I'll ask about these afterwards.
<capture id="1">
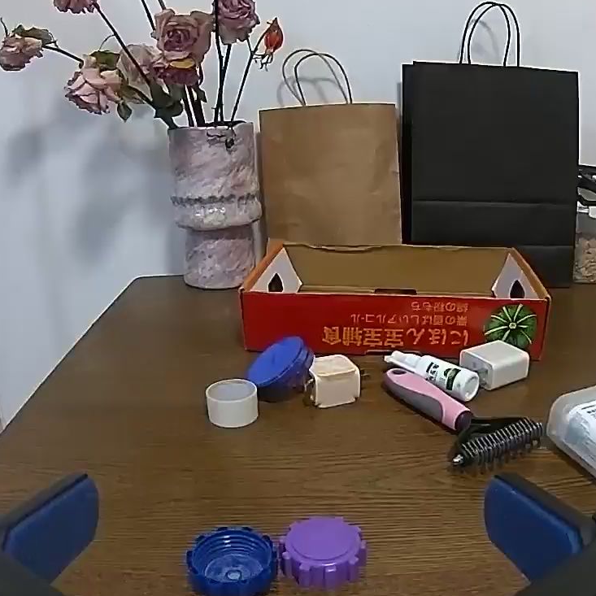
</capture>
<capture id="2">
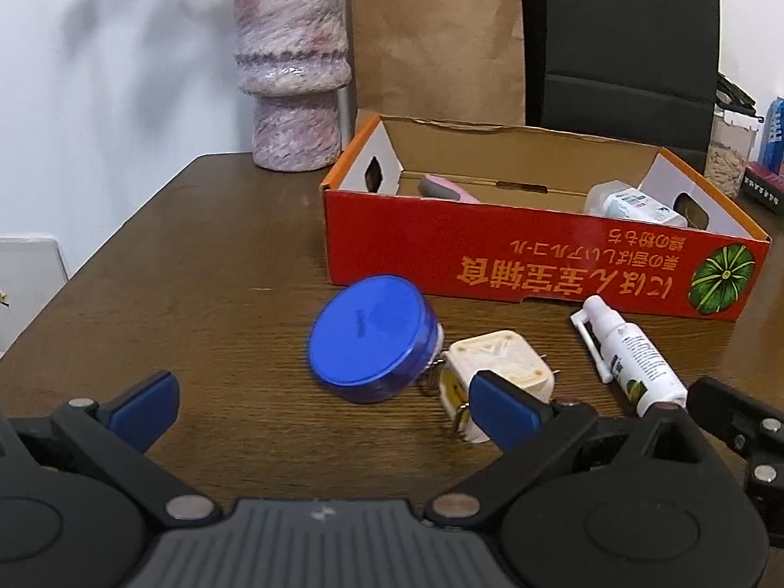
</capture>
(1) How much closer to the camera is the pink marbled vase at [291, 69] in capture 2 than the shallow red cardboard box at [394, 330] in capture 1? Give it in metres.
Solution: 0.180 m.
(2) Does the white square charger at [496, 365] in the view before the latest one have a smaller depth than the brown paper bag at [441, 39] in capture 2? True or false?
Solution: False.
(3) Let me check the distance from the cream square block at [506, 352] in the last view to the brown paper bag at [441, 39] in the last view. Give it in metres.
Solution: Approximately 0.391 m.
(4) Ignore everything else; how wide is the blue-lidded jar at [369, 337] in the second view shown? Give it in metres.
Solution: Approximately 0.061 m.
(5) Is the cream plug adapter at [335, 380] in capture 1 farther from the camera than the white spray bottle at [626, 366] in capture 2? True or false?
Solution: True.
